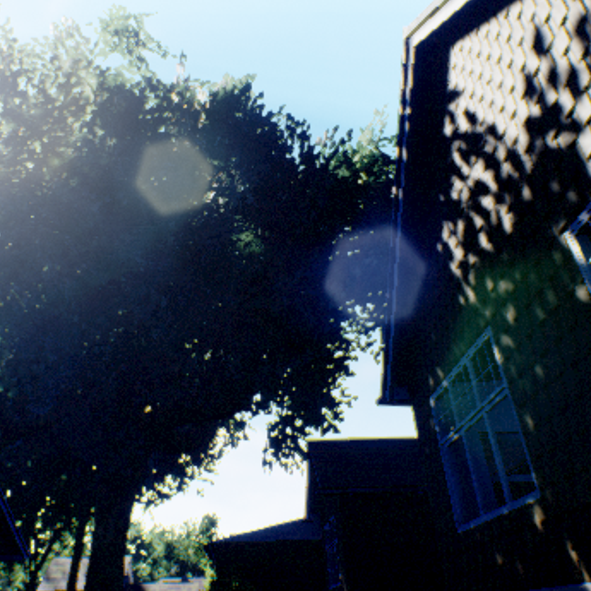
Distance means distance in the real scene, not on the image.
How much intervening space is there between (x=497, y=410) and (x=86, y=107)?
23.0 metres

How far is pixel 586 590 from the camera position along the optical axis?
592cm

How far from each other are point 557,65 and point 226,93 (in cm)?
2333

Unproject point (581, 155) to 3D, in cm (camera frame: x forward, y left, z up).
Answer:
(536, -276, 140)

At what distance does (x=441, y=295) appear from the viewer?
366 inches

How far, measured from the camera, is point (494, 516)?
782 cm

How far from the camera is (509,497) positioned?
751 cm

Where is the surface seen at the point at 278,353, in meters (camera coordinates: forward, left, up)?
(32.64, 1.07, -3.11)

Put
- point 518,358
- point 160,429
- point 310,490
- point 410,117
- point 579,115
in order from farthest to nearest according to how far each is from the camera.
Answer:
1. point 160,429
2. point 310,490
3. point 410,117
4. point 518,358
5. point 579,115

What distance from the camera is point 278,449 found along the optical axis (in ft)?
110

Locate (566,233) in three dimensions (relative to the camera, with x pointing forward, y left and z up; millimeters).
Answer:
(5700, -2725, 672)

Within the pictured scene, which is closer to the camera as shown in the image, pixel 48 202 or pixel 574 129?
pixel 574 129

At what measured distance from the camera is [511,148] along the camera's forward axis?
6.67m

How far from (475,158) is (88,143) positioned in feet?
59.9

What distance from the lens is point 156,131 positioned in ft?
73.9

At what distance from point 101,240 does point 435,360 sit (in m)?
19.9

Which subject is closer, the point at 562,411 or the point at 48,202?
the point at 562,411

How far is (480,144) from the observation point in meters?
7.48

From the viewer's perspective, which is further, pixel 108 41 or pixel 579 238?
pixel 108 41

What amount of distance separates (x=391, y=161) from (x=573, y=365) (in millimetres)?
26350

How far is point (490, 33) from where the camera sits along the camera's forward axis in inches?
274

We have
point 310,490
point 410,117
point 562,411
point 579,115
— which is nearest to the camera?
point 579,115

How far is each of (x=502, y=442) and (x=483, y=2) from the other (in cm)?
1936
